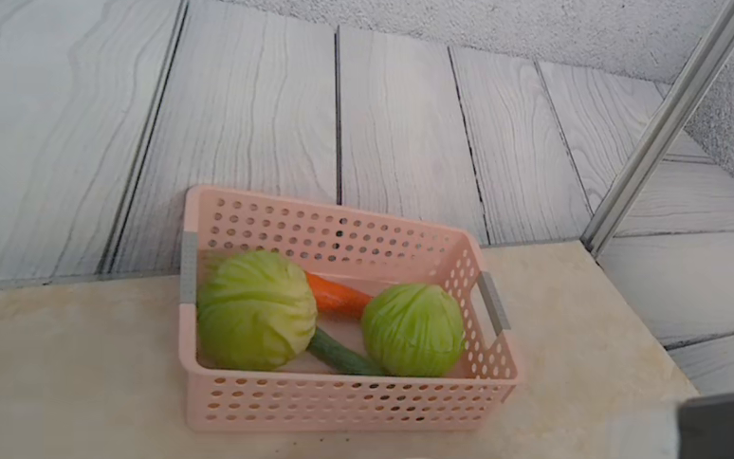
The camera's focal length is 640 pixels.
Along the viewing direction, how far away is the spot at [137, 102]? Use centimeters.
55.8 cm from the camera.
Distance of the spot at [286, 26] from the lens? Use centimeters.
Around 57.6 cm.
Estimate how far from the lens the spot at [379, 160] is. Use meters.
0.697 m or so.
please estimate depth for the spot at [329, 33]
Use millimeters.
About 598 mm from the camera.
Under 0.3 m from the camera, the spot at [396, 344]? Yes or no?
no
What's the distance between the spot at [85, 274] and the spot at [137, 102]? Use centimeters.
About 15.3 cm.
